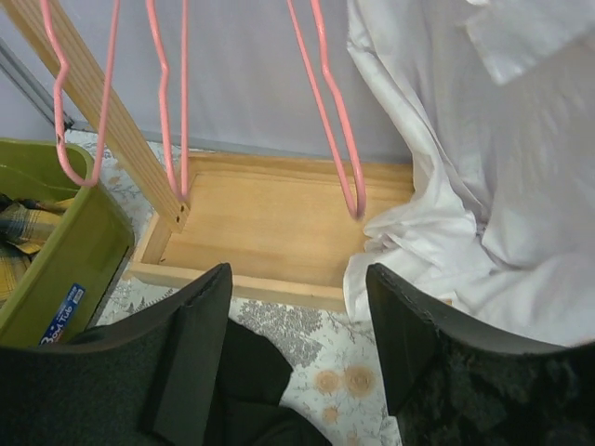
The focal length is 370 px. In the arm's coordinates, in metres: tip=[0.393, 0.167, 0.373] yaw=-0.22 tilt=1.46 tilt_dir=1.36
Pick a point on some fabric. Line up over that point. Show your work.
Fabric: pixel (482, 84)
Going straight down, the gripper lands at: (334, 402)
Gap right in the image ≈ 0.158 m
Gap up in the image ≈ 0.226 m
Image right, in the arm's axes = (cos(yaw), sin(yaw)) = (cos(-0.22), sin(-0.22)) = (0.976, -0.218)
Image up, in the arm's axes = (-sin(yaw), cos(yaw)) = (0.218, 0.976)
Move = gap right · image right + gap up · image up = 0.158 · (0.976, -0.218) + 0.226 · (0.218, 0.976) = (0.203, 0.186) m
Target = tip + move = (0.393, 0.167) + (0.203, 0.186) = (0.596, 0.353) m
Distance to move = √(0.203² + 0.186²) = 0.275 m
Lined up before moving (within 0.02 m)? 0.275 ≥ 0.02, so no
